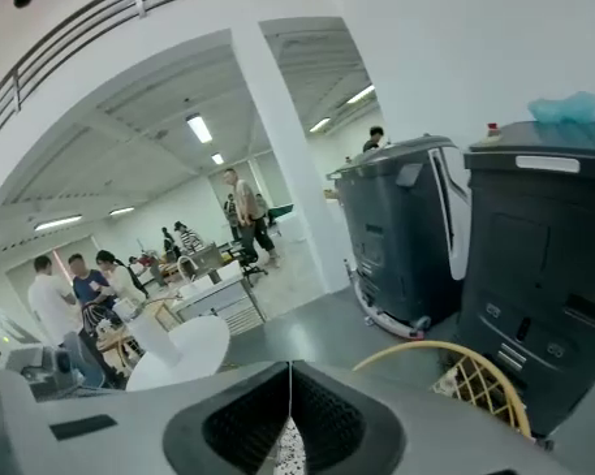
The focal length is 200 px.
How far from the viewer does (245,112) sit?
3.412m

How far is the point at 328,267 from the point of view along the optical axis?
166.3 cm

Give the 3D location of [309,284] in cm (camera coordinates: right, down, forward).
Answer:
(15.6, 61.6, 253.8)

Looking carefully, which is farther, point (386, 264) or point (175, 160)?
point (175, 160)

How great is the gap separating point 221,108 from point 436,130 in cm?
313.7

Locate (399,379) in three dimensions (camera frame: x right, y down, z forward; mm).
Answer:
(541, 724, 803)

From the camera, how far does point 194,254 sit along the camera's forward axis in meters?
3.811

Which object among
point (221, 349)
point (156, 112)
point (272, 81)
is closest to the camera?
point (221, 349)

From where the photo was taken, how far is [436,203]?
85.7 cm

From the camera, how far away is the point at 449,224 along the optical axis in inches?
35.13

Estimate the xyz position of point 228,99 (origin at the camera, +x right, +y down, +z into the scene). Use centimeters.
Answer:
(-104.5, -217.8, 270.6)

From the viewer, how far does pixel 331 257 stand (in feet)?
5.399

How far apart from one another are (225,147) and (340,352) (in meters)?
5.227

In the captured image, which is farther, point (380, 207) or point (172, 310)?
point (172, 310)

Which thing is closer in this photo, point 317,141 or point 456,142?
point 456,142

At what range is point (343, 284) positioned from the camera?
1.744 m

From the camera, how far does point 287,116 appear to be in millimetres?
1339

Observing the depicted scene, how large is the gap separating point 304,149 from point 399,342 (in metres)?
1.458

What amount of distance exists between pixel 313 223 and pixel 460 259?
3.392 ft

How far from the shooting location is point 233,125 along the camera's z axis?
375.3cm

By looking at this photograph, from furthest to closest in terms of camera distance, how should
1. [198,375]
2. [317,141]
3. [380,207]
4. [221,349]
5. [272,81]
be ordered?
[317,141]
[272,81]
[380,207]
[221,349]
[198,375]

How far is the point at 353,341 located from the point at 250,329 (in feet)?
3.210

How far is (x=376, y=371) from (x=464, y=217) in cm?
97.9
